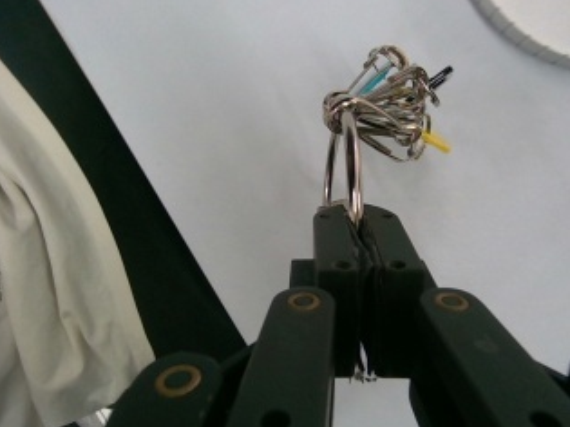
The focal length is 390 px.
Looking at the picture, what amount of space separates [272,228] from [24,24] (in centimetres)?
26.3

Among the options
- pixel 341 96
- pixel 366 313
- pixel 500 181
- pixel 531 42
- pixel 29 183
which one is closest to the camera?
pixel 366 313

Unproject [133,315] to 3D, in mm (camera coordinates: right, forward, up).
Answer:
(-138, 373, -94)

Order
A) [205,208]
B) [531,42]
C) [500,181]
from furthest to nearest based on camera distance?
[205,208] → [500,181] → [531,42]

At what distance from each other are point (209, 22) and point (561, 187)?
8.68 inches

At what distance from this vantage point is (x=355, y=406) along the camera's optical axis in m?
0.256

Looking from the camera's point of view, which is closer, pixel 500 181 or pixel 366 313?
pixel 366 313

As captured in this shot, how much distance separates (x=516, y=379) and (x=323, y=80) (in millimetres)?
200

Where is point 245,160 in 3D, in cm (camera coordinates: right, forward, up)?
(-2.4, 24.5, 3.3)

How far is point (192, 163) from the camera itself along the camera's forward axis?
0.255 meters

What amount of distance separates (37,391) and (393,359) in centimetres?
40.6

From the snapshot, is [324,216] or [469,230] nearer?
[324,216]

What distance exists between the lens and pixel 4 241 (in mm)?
351

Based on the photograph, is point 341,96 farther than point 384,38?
No

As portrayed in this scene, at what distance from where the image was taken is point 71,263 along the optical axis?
359 mm

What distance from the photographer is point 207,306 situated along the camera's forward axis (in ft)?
1.168

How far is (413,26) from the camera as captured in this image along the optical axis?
20.6 centimetres

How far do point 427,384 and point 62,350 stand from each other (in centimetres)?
38.9

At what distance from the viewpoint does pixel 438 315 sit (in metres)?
0.066

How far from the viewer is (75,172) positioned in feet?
1.184

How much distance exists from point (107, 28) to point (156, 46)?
0.035 m

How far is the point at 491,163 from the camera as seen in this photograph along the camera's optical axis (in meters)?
0.208

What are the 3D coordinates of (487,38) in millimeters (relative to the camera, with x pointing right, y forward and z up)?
(107, 197, 92)
